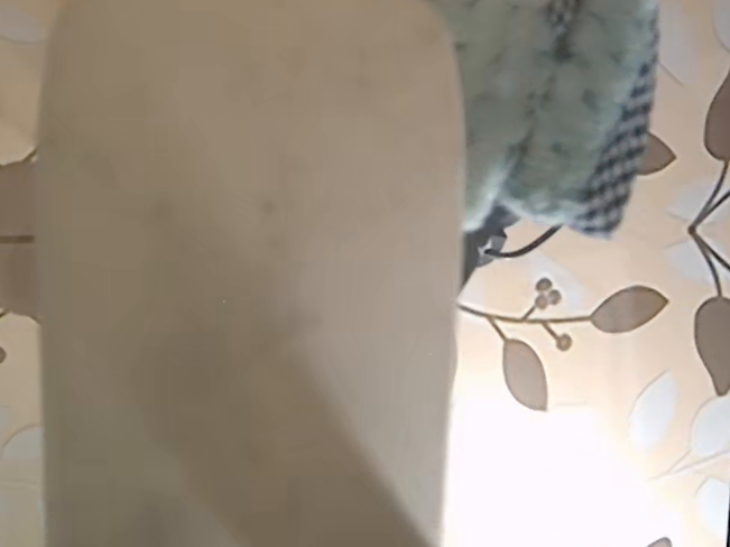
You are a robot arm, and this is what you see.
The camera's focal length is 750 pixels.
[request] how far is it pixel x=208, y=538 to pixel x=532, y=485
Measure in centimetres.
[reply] Estimated: 85.4 cm.
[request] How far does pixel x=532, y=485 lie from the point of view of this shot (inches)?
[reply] I'd estimate 35.1 in.
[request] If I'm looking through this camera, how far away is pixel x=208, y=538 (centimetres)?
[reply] 7.8 cm from the camera.
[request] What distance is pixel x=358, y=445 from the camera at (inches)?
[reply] It's 3.2 in away.
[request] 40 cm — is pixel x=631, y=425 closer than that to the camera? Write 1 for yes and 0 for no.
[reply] 0
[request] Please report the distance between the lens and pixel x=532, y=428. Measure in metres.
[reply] I'd say 0.873 m.
